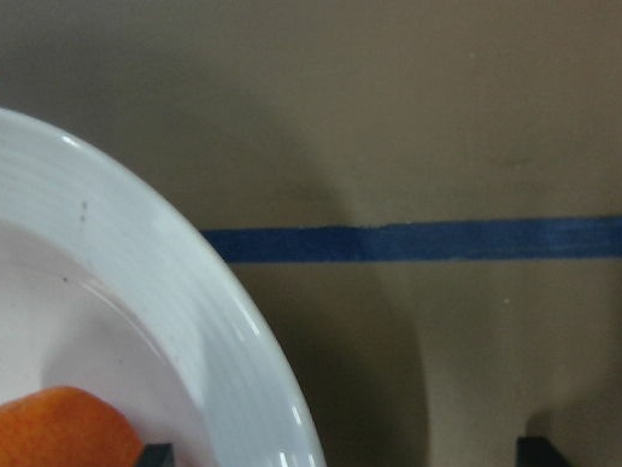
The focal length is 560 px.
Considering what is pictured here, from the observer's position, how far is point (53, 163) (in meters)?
0.137

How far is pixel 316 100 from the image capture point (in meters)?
0.147

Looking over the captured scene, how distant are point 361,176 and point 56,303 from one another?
3.94 inches

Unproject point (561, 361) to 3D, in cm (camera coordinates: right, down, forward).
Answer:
(6.1, 3.1, 13.6)

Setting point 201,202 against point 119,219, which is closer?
point 119,219

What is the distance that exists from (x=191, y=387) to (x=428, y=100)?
9.1 cm

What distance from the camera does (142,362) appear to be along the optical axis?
163mm

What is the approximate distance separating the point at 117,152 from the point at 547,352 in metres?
0.131

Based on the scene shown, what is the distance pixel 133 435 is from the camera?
15.5 cm

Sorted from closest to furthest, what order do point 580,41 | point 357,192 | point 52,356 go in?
1. point 580,41
2. point 357,192
3. point 52,356

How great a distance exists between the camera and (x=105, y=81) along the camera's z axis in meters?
0.166

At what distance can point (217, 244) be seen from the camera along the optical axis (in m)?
0.161

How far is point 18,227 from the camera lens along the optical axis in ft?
0.497

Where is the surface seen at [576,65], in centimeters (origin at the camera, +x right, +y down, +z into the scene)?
(5.9, -3.7, 12.7)

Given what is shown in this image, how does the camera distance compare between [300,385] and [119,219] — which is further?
[300,385]

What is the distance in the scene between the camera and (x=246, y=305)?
124 millimetres

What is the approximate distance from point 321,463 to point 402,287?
48 millimetres

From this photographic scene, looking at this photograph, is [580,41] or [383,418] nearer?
[580,41]

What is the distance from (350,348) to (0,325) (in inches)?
4.56

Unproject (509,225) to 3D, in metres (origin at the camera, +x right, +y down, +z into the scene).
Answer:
(0.048, -0.002, 0.136)

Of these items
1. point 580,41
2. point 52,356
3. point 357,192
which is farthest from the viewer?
point 52,356

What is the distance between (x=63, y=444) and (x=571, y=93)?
5.78 inches

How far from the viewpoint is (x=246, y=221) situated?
15.7cm
